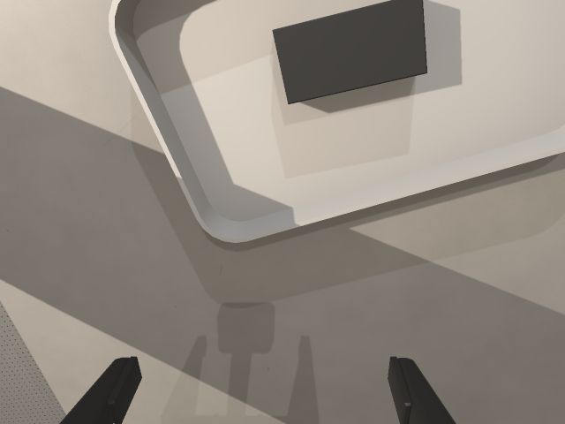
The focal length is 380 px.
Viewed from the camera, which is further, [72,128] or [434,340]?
[434,340]

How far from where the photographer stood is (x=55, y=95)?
0.229m

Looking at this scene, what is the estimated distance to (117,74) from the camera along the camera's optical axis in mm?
222

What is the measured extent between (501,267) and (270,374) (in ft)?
0.648

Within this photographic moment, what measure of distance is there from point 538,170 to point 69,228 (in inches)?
12.24

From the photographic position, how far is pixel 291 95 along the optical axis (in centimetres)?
20.2

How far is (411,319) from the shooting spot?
0.958 ft

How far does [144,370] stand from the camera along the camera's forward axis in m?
0.325

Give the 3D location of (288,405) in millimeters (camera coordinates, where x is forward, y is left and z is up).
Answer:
(337, -5, -169)

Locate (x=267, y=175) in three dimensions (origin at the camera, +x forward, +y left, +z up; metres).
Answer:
(0.243, 0.009, 0.023)

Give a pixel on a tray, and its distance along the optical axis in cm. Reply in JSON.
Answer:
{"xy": [344, 138], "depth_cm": 23.1}

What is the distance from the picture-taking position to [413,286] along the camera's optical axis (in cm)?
27.9

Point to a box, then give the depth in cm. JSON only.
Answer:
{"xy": [352, 49], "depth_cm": 19.1}

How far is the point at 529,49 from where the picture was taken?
20.7cm

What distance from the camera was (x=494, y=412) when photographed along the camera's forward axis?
13.09 inches

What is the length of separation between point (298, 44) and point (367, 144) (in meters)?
0.073

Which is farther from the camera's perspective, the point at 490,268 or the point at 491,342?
the point at 491,342
